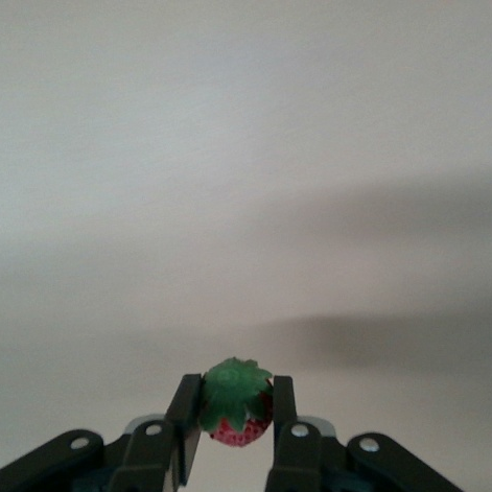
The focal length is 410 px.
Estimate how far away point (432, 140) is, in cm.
20.5
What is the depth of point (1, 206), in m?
0.255
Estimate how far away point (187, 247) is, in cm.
24.0
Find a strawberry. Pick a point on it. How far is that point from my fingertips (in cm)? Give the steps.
Where the fingertips would meet: pixel (239, 399), depth: about 16.4 cm
Strawberry: pixel (236, 392), depth: about 14.0 cm
Forward = object depth - fingertip depth = 14.0 - 16.4 = -2.4 cm
Right of the fingertips: about 0.1 cm
Down from the fingertips: about -1.1 cm
Total distance = sqrt(forward^2 + right^2 + down^2) = sqrt((-2.4)^2 + 0.1^2 + (-1.1)^2) = 2.6 cm
